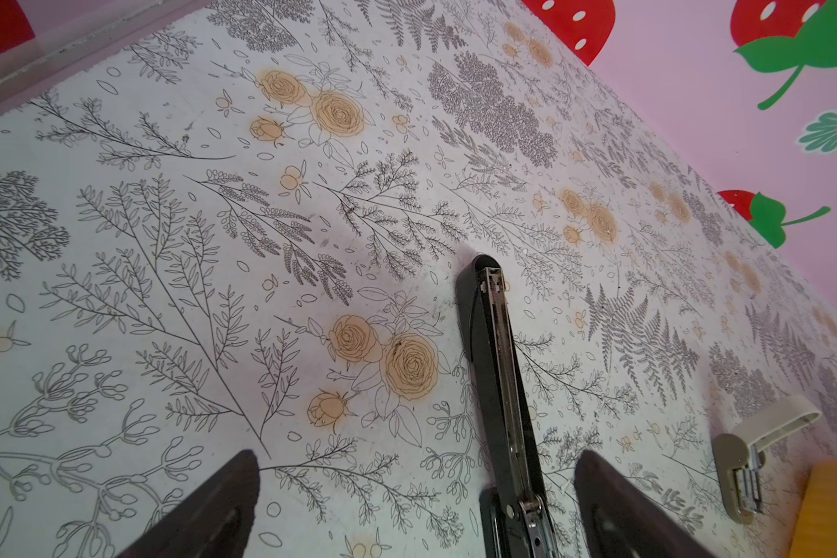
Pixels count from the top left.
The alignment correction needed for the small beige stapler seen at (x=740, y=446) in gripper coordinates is 11 inches right and 6 inches down.
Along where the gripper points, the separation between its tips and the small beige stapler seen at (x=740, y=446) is 5 inches.
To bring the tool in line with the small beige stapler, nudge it right.
